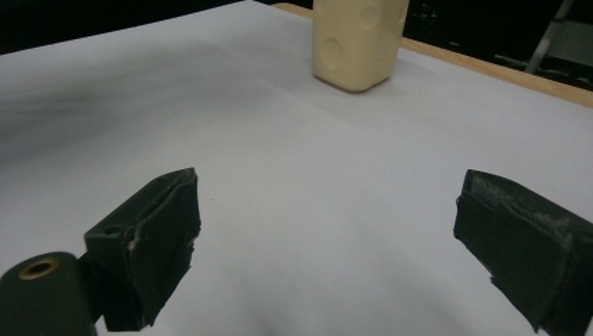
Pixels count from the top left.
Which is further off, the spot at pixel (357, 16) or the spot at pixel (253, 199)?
the spot at pixel (357, 16)
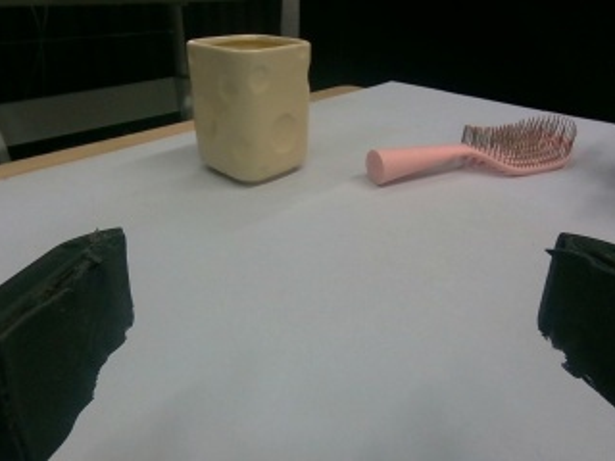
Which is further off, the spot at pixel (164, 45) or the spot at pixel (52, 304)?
the spot at pixel (164, 45)
